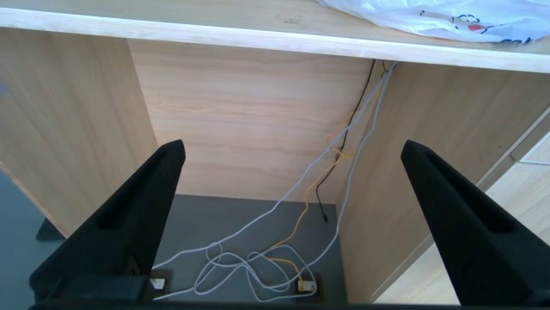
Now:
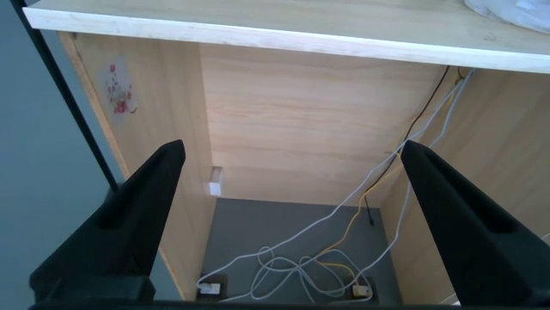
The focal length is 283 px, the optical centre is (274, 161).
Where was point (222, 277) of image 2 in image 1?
[166, 272]
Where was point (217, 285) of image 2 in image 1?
[162, 280]
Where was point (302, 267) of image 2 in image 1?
[249, 262]
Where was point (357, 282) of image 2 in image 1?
[300, 277]
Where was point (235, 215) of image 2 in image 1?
[186, 211]
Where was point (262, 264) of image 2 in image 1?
[209, 260]
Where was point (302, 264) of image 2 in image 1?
[249, 260]
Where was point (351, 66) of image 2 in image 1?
[282, 60]
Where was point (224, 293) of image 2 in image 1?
[168, 288]
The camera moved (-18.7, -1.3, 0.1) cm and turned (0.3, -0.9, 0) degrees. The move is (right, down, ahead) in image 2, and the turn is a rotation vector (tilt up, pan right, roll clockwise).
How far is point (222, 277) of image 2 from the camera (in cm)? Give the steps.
In image 1: (166, 272)
Lens distortion: small
Corrected for the turn = (166, 272) rotated by (-0.3, 0.9, 0) degrees = (171, 273)
Shift in x = 171 - 222 = -51 px
Pixels from centre = 171 - 274 = -103 px
Depth = (focal length · move right - pixels from centre · move ahead) / shift = (283 · (-18.7) - (-103) · 0.1) / (-51) = (-5292.1 - (-10.3)) / (-51) = -5281.8 / (-51) = 103.6 cm
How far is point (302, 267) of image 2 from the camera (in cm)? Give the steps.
In image 1: (249, 262)
Lens distortion: small
Corrected for the turn = (249, 262) rotated by (-0.3, 0.9, 0) degrees = (253, 264)
Shift in x = 253 - 302 = -49 px
Pixels from centre = 253 - 274 = -21 px
Depth = (focal length · move right - pixels from centre · move ahead) / shift = (283 · (-18.7) - (-21) · 0.1) / (-49) = (-5292.1 - (-2.1)) / (-49) = -5290 / (-49) = 108.0 cm
